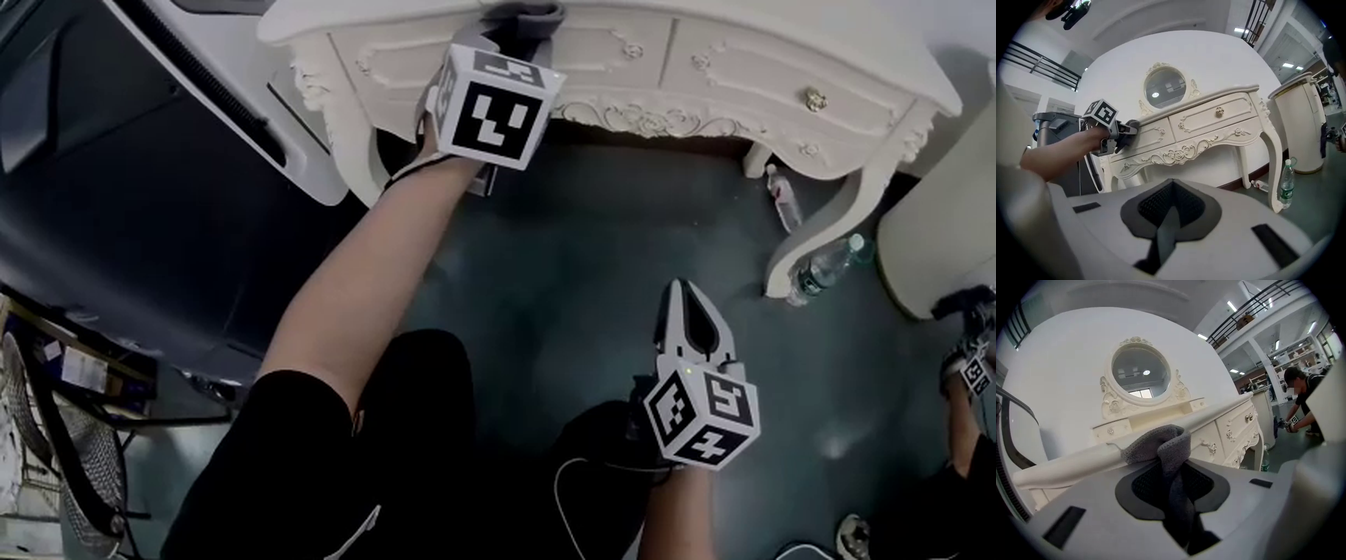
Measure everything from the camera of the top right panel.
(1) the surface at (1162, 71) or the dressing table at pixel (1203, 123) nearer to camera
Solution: The dressing table at pixel (1203, 123)
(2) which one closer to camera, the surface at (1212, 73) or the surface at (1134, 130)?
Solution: The surface at (1134, 130)
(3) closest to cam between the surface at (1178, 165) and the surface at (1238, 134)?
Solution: The surface at (1238, 134)
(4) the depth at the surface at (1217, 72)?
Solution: 68.0 cm
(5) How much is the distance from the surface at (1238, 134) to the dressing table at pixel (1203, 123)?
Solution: 14.2 cm
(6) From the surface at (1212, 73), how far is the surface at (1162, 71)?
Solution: 57.8 cm
